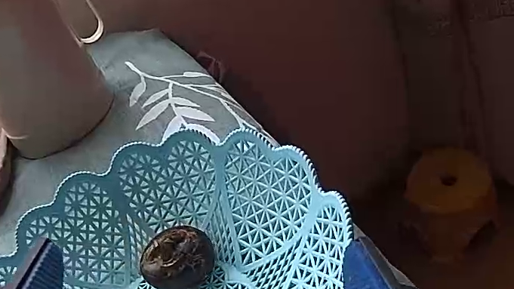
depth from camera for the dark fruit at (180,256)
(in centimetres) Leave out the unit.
24.9
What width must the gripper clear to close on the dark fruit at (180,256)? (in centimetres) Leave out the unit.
4.2
